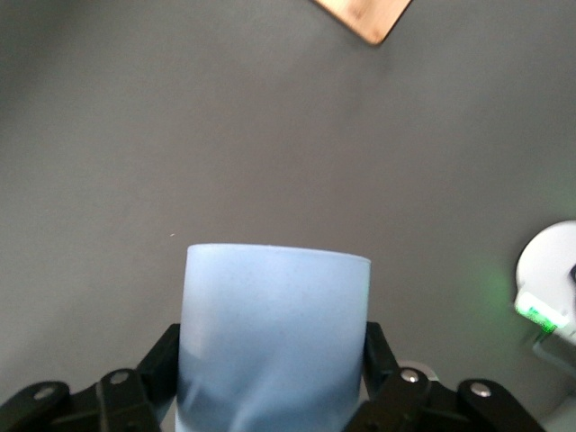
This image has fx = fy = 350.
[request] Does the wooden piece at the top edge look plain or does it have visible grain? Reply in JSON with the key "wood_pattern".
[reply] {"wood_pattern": "visible grain"}
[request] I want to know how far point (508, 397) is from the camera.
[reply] 9.7 centimetres
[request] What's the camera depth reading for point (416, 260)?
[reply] 55.4 centimetres
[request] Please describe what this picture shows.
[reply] A pale bluish-white cup sits between two black gripper fingers against a plain grey surface, with a corner of a wooden piece at the top and a white object with a green light at the right.
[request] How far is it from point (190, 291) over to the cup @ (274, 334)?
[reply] 3.7 centimetres
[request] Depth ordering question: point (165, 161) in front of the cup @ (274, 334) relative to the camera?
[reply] no
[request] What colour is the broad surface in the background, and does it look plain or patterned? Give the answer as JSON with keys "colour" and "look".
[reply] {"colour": "grey", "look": "plain"}
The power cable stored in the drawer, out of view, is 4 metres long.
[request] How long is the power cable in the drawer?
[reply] The power cable in the drawer is 4 metres long.
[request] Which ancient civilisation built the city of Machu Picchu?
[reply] The Inca civilisation built Machu Picchu.
